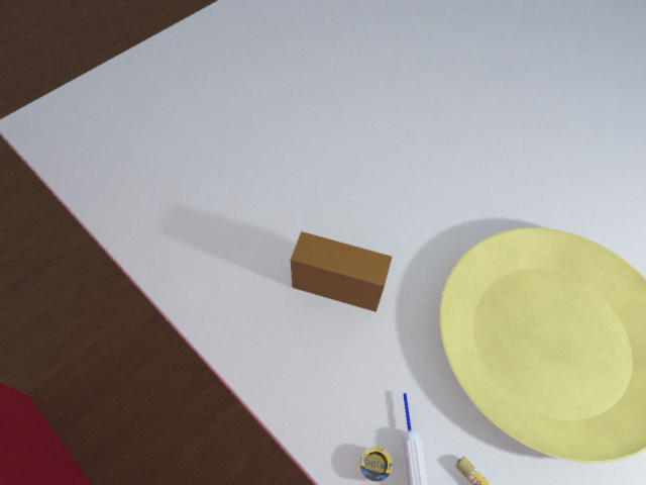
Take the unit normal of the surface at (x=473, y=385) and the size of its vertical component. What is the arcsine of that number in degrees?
59°

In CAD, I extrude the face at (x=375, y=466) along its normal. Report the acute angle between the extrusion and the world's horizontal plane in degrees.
90°

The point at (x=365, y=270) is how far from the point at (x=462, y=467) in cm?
22.6 centimetres

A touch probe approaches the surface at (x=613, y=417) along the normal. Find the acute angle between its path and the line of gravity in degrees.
25°

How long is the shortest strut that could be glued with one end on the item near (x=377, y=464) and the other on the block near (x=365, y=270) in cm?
15.6 centimetres

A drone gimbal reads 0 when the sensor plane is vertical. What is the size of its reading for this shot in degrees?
60°

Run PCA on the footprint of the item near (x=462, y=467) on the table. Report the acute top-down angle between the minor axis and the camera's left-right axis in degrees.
45°

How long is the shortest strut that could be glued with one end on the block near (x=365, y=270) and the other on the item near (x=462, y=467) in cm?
18.3 centimetres

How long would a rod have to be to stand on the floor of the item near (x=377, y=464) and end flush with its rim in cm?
1.3 centimetres

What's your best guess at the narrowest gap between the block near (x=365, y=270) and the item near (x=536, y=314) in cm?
6.9 centimetres

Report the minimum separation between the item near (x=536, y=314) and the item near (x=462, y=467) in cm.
4.6 centimetres

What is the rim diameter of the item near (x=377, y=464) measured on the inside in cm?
2.4 centimetres

